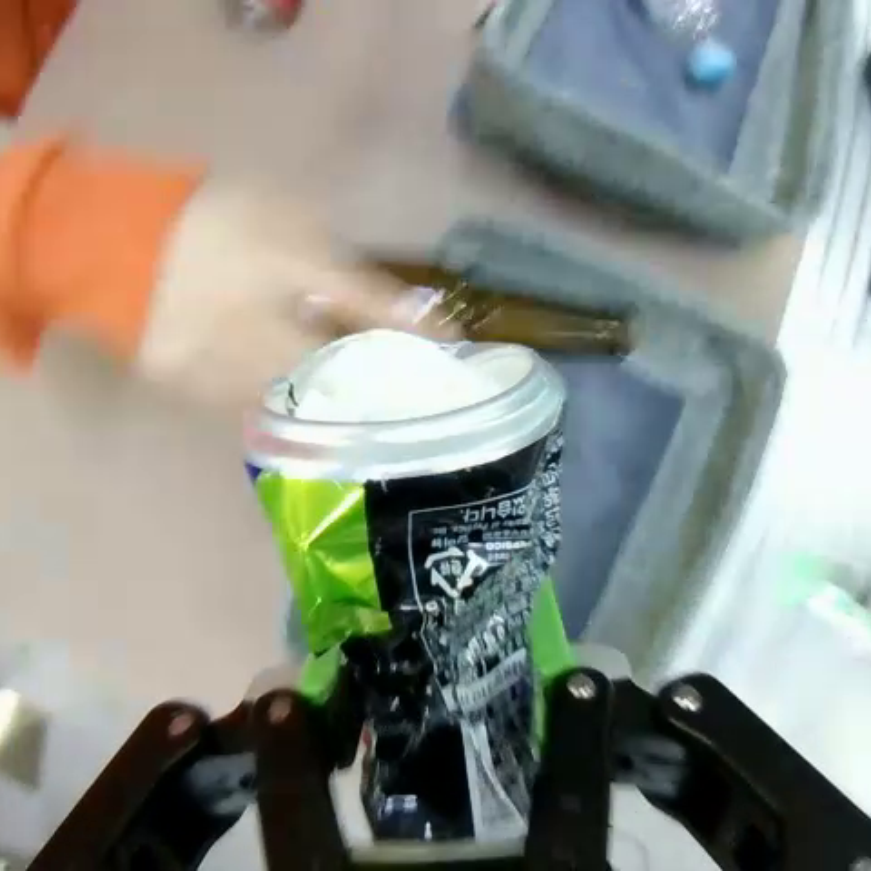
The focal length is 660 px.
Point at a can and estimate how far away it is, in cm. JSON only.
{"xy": [414, 525], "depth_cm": 10.4}
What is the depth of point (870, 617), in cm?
54.1
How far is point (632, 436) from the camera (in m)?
0.422
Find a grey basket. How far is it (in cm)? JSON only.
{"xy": [668, 173], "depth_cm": 31.6}
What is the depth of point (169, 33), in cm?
40.0
